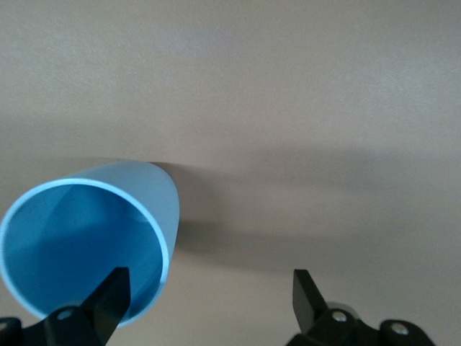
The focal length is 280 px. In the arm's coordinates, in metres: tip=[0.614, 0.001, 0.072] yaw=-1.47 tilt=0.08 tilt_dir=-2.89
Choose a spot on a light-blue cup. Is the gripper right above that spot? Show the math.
Light-blue cup: pixel (88, 223)
Going straight down, the gripper lands at: (217, 228)
Gap right in the image ≈ -0.087 m
Gap up in the image ≈ 0.021 m
Image right, in the arm's axes = (cos(yaw), sin(yaw)) = (cos(-1.47), sin(-1.47)) = (0.101, -0.995)
Image up, in the arm's axes = (-sin(yaw), cos(yaw)) = (0.995, 0.101)
Move = gap right × image right + gap up × image up = -0.087 × (0.101, -0.995) + 0.021 × (0.995, 0.101) = (0.012, 0.089) m
New position = tip + move = (0.614, 0.001) + (0.012, 0.089) = (0.626, 0.090) m
Length of the move = √(0.012² + 0.089²) = 0.090 m
Lined up (within 0.02 m)? 0.090 ≥ 0.02, so no
